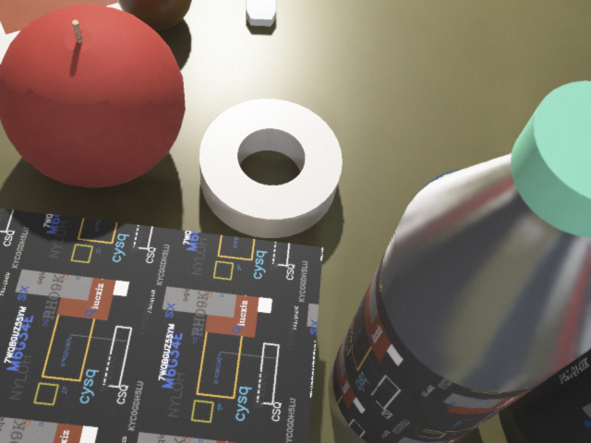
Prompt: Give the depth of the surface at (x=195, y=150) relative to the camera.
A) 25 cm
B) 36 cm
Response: B

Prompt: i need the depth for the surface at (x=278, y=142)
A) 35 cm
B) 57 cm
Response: A

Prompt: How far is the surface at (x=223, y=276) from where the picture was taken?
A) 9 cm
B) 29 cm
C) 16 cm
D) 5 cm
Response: B

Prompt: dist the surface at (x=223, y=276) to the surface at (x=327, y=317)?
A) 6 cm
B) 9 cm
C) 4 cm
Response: A

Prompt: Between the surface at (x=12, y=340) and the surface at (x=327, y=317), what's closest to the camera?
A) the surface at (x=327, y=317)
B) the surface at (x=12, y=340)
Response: B

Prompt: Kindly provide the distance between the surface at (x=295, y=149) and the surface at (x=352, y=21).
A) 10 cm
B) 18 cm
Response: A

